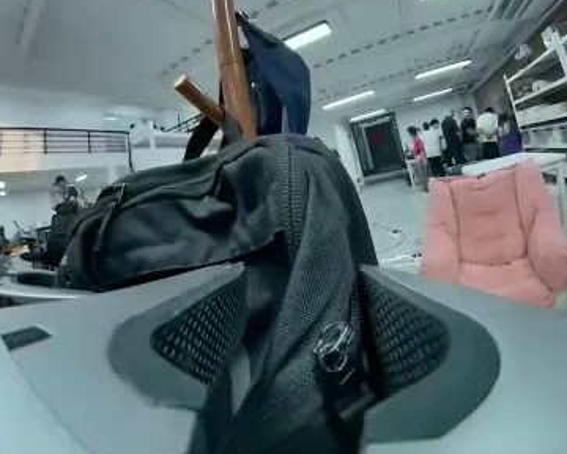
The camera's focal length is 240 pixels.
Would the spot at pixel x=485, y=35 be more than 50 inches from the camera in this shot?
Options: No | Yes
Yes
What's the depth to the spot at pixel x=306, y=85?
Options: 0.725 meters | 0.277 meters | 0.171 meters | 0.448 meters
0.277 meters
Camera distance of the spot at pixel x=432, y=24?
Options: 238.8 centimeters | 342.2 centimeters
238.8 centimeters
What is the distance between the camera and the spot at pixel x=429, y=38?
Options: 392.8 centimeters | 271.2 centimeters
271.2 centimeters
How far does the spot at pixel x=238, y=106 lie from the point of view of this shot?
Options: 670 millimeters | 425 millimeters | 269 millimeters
269 millimeters
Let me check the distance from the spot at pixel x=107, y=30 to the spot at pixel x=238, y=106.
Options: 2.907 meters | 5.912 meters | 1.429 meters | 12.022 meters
2.907 meters
